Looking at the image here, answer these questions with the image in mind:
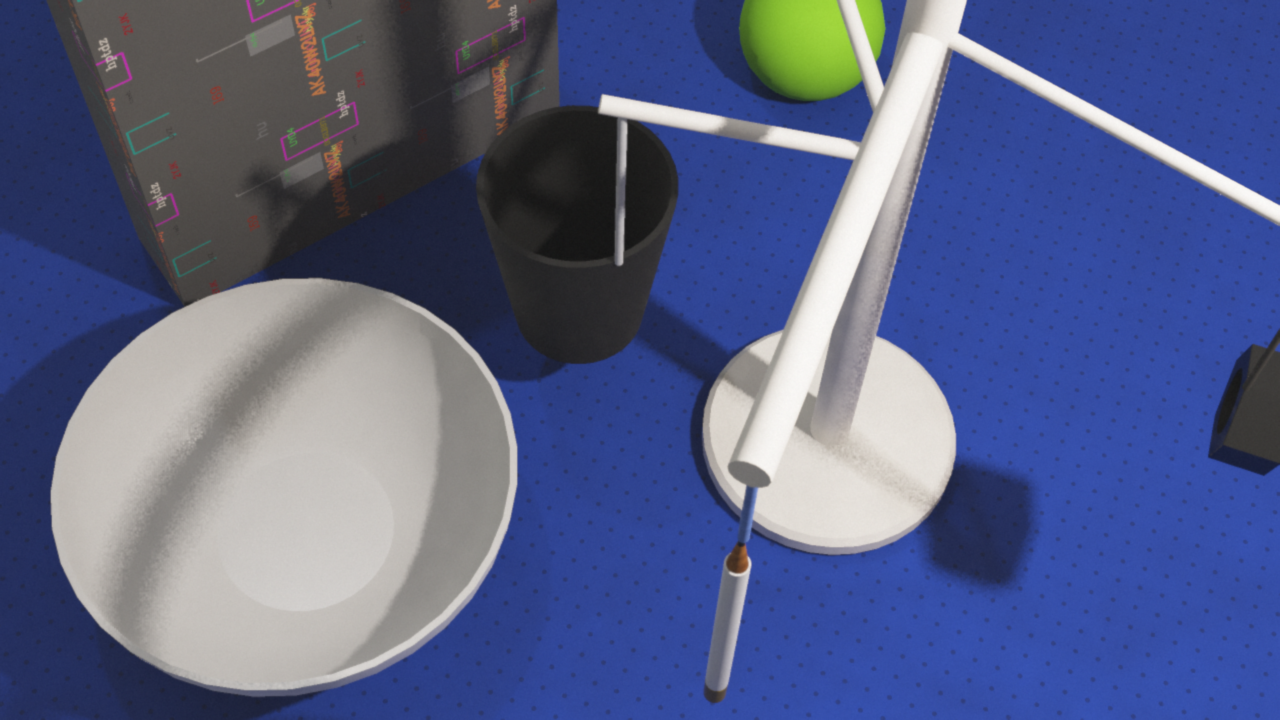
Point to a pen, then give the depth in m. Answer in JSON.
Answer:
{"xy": [727, 622], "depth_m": 0.575}

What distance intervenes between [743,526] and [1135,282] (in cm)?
42.5

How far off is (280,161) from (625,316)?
186mm

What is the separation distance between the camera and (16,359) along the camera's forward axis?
2.725 ft

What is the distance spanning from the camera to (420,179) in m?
0.884

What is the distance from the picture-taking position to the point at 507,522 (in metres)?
0.723

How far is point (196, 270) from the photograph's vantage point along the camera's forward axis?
0.828m

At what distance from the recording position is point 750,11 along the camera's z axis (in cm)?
89.0

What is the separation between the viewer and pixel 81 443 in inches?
29.44

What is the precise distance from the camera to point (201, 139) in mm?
762

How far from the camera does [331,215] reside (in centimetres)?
86.1

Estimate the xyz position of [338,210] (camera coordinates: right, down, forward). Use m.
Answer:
(-0.151, -0.075, 0.861)

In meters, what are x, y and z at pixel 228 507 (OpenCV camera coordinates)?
(-0.189, 0.068, 0.788)

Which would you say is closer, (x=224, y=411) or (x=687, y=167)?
(x=224, y=411)

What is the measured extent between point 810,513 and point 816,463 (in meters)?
0.026

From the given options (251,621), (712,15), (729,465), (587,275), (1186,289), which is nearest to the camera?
(729,465)

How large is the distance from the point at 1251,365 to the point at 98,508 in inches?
18.89

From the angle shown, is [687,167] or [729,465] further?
[687,167]

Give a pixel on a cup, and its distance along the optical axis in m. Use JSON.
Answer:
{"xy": [573, 219], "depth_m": 0.789}
